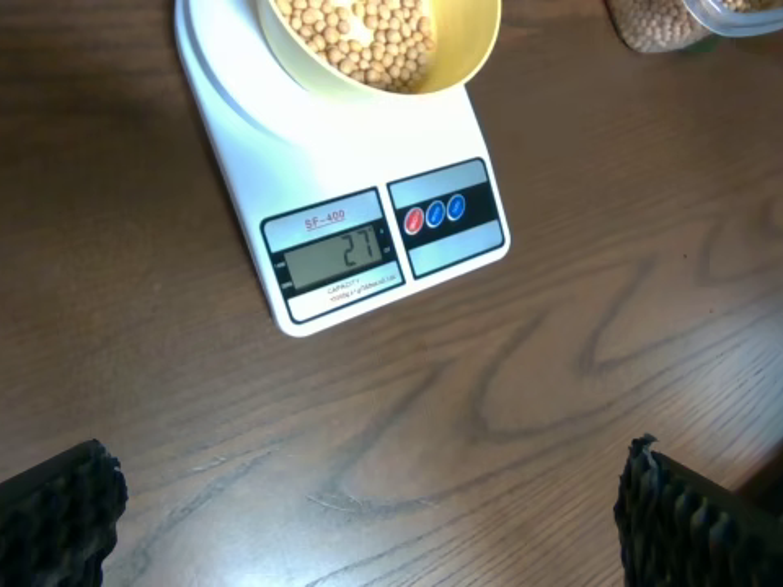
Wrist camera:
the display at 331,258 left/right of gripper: left
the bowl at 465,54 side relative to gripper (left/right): right
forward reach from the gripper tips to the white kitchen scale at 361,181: 21 centimeters
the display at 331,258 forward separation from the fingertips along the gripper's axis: 18 centimeters
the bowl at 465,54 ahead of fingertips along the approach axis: 21 centimeters
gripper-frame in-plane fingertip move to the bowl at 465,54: right: 4 centimeters, then up: 6 centimeters
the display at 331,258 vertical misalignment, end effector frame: down: 3 centimeters
